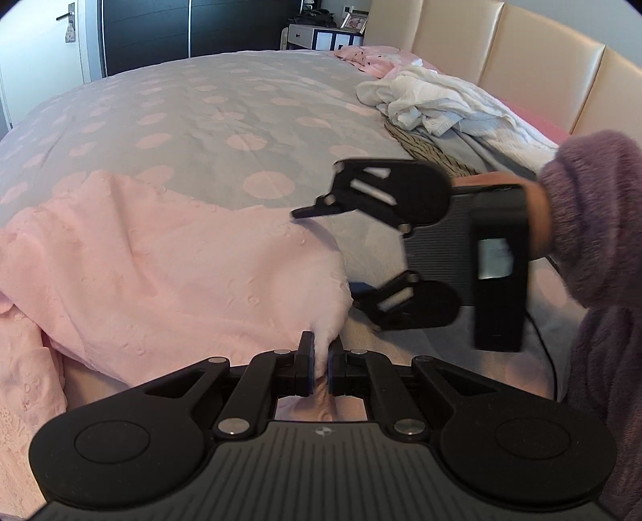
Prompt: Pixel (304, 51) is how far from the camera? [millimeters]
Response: It's about 1307 mm away.

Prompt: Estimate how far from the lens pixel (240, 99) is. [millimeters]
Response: 650 mm from the camera.

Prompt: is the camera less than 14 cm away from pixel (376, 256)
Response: No.

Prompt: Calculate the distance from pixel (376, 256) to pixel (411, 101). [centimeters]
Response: 38.9 cm

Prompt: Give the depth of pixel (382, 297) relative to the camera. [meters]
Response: Roughly 0.247 m from the viewpoint.

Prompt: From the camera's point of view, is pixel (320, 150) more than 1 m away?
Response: No.

